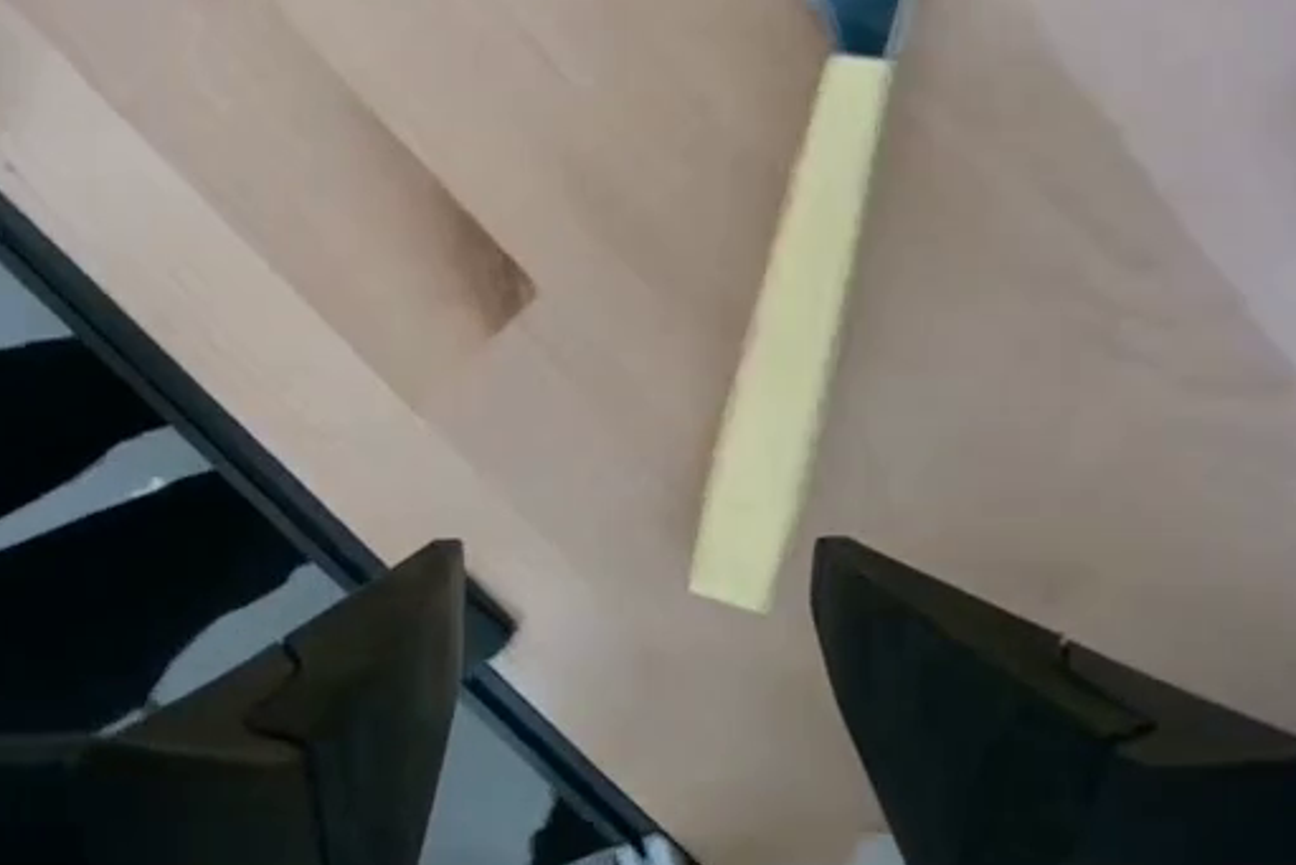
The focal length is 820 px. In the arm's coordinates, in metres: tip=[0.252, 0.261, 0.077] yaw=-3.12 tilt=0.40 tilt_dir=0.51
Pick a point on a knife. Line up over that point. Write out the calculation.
Knife: at (787, 389)
Spot straight below the gripper: (729, 353)
Offset right in the image ≈ 0.013 m
Offset up in the image ≈ -0.002 m
Image right, in the arm's axes = (cos(yaw), sin(yaw)) = (cos(-3.12), sin(-3.12)) = (-1.000, -0.022)
Image up, in the arm's axes = (-sin(yaw), cos(yaw)) = (0.022, -1.000)
Move = offset right × image right + offset up × image up = 0.013 × (-1.000, -0.022) + (-0.002) × (0.022, -1.000) = (-0.013, 0.002) m
New position = tip + move = (0.252, 0.261) + (-0.013, 0.002) = (0.239, 0.263) m
Length of the move = √((-0.013)² + 0.002²) = 0.013 m
Lined up already (within 0.02 m)? 0.013 < 0.02, so yes
